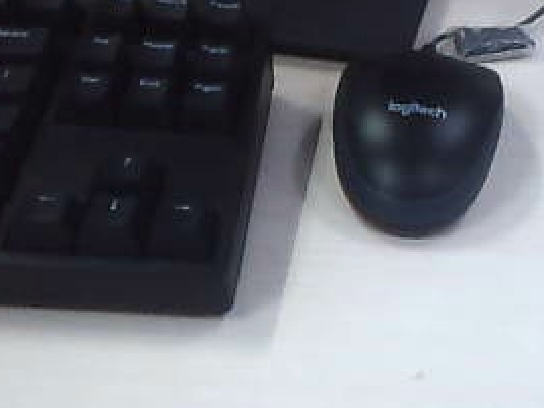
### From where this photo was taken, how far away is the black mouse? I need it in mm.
313

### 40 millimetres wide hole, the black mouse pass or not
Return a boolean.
false

